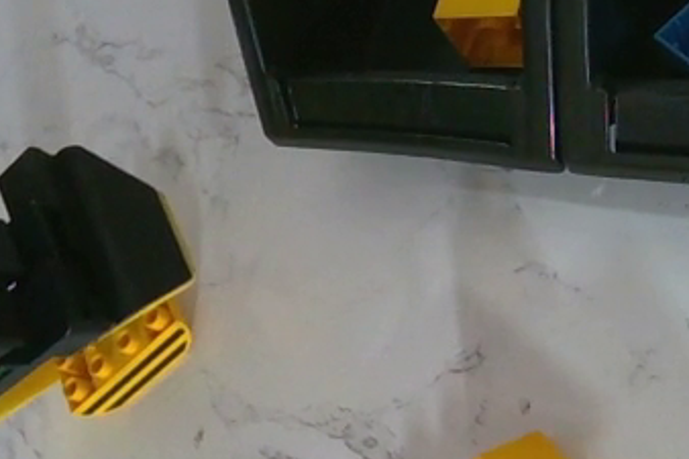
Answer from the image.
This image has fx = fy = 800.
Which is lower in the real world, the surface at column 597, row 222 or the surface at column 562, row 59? The surface at column 597, row 222.
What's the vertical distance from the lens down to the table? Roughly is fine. Approximately 24 cm.
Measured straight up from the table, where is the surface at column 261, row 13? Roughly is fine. Approximately 6 cm.
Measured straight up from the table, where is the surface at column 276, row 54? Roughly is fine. Approximately 5 cm.
